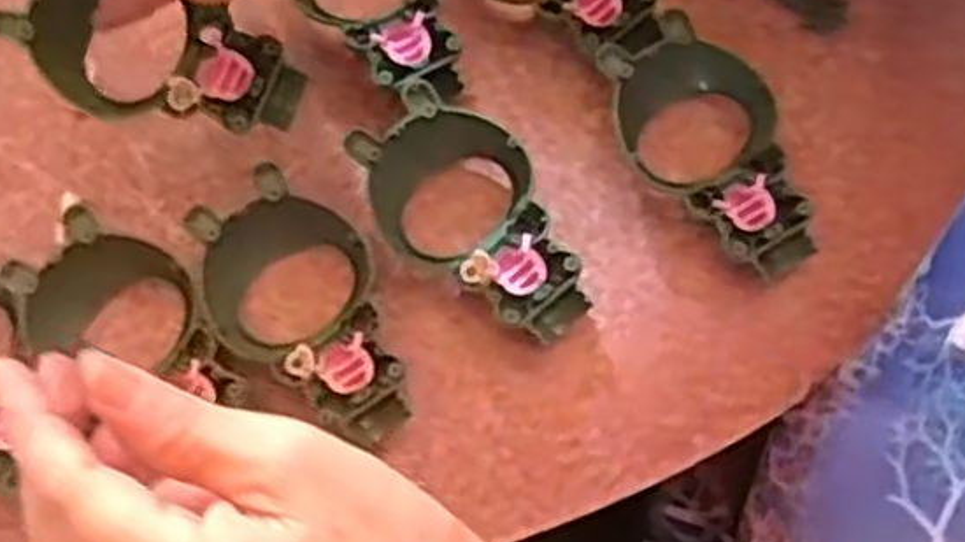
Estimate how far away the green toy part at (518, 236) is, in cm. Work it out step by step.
Endpoints: (432, 107), (548, 340)
Physical span ≈ 9.6 cm
Span in pixels = √((548 − 432)² + (340 − 107)²) = 260 px
Focal length ≈ 1100 px
Distance from the camera = focal length × physical span ÷ span in pixels = 1100 × 9.6 ÷ 260 = 40.6 cm
